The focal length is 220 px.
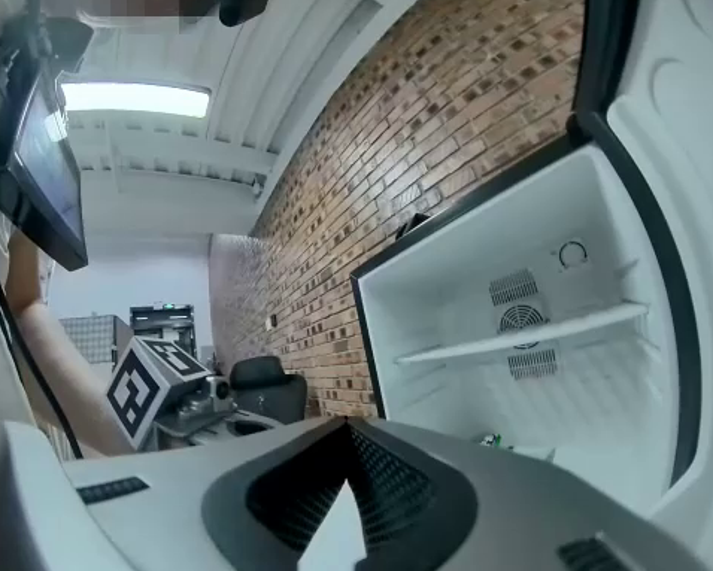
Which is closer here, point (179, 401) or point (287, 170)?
point (179, 401)

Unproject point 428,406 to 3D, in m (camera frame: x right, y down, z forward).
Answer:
(0.141, 0.230, 0.388)

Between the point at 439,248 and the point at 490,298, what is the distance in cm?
18.9

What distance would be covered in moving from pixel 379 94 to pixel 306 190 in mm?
665

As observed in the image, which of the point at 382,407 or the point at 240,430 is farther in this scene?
the point at 382,407

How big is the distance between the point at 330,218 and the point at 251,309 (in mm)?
1636

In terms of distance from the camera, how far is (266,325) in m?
1.86

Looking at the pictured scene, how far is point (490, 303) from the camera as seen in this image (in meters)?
0.40

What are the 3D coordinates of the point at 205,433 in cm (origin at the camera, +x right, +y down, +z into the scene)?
(-11.7, 11.4, 13.2)

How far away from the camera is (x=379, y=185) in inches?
32.63

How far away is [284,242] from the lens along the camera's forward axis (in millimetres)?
1525

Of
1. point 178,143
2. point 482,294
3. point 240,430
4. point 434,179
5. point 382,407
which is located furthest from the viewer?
point 178,143

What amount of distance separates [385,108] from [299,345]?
1.34 meters

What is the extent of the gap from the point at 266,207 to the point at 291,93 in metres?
0.96

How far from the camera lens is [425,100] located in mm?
647

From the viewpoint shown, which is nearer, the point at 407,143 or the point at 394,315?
the point at 394,315

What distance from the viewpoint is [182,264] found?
133.35 inches

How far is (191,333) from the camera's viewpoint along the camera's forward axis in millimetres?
3369

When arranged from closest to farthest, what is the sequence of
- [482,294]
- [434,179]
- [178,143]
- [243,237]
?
[482,294] → [434,179] → [178,143] → [243,237]

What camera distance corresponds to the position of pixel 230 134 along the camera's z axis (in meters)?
1.50

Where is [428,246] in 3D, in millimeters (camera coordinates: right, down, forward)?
(99, -54, 301)

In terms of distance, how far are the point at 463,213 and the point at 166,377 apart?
0.33 m

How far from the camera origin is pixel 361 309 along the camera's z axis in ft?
1.30
